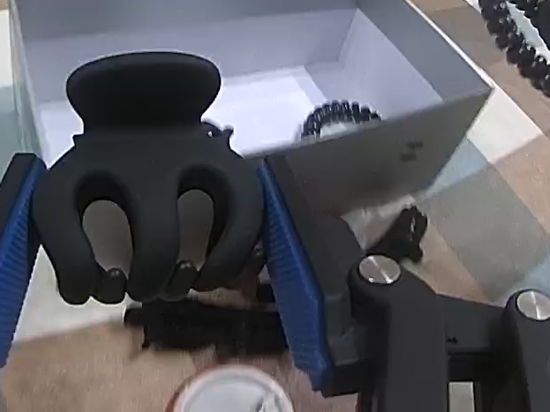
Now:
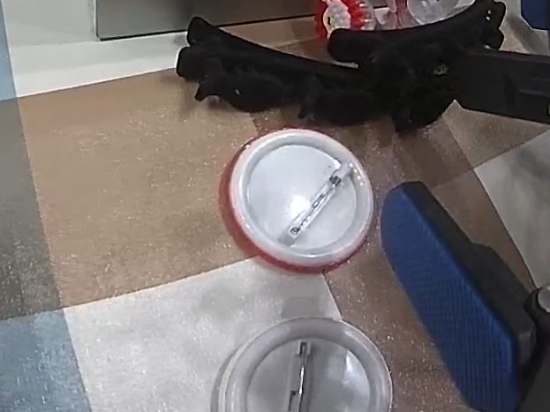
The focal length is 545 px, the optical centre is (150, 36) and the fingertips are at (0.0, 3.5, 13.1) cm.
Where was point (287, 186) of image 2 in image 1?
out of view
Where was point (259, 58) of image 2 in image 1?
[194, 313]
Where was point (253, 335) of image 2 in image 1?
out of view
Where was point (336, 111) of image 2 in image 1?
[264, 345]
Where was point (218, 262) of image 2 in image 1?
out of view
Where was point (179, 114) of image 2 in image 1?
[129, 356]
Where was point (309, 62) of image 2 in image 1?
[239, 310]
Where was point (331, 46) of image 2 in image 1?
[259, 293]
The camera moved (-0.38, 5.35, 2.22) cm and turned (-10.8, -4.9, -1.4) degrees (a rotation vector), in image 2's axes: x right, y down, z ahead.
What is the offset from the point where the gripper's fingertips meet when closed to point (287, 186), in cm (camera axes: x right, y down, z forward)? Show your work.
Same point in image 1: out of view, so can't triangulate
Depth ≈ 13.8 cm
Right of the camera ≈ 3.6 cm
Down from the camera ≈ 4.0 cm
From the fingertips = (right, down, depth) − fingertips = (3.6, 4.0, 13.8) − (0.0, 3.5, 13.1) = (3.6, 0.5, 0.7) cm
Between the fingers? maybe
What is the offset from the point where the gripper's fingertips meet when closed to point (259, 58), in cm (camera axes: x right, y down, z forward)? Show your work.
Same point in image 1: (194, 313)
Lens distortion: too large to triangulate
Depth ≈ 15.5 cm
Right of the camera = (x − centre x) × depth / focal length = (259 − 150) × 15.5 / 545 = 3.1 cm
Down from the camera = (y − centre y) × depth / focal length = (58 − 36) × 15.5 / 545 = 0.6 cm
From the fingertips = (right, down, depth) − fingertips = (3.1, 0.6, 15.5) − (0.0, 3.5, 13.1) = (3.1, -2.9, 2.4) cm
Between the fingers? no
